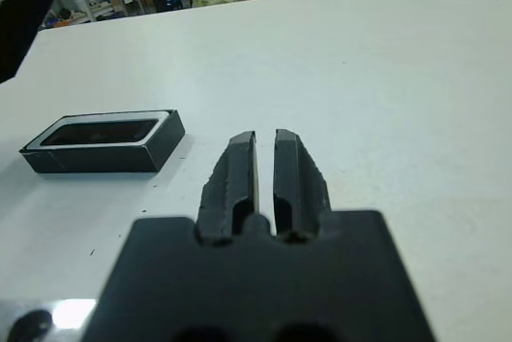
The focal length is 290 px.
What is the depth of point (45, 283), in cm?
14.8
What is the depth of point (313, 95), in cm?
25.6
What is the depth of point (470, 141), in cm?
17.9
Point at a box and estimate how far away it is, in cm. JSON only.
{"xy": [135, 140], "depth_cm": 19.9}
